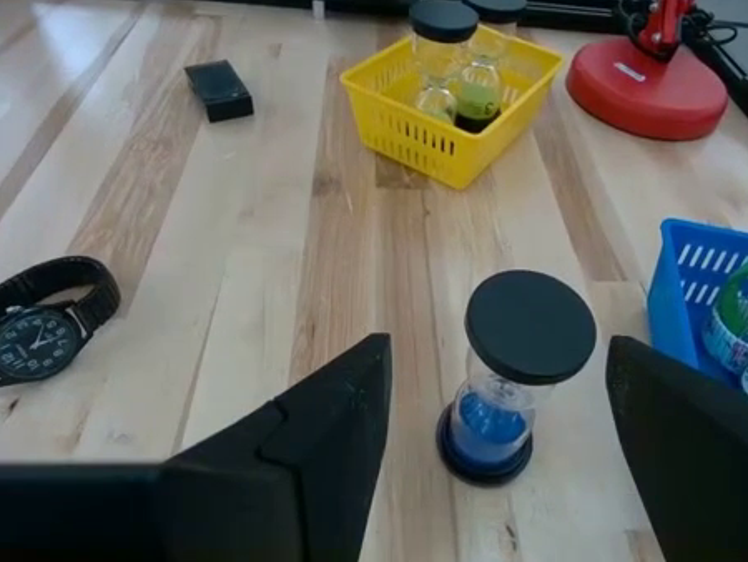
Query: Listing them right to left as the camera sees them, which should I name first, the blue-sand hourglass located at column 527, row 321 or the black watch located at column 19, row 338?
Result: the blue-sand hourglass
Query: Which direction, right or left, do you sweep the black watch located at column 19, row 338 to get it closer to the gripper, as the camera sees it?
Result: right
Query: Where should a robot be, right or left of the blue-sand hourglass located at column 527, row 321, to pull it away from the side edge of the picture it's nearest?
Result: left
